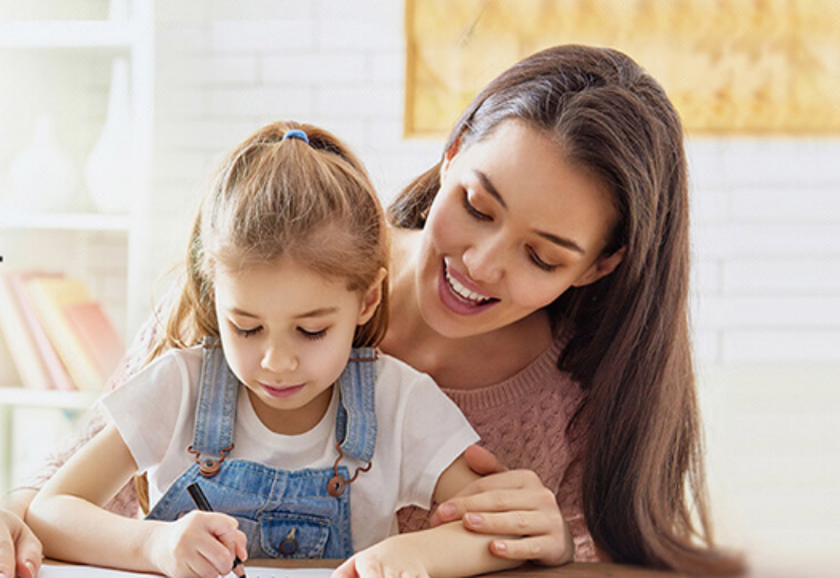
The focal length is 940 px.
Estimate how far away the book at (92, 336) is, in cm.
252.7
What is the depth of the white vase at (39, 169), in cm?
252.9
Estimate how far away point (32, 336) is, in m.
2.44
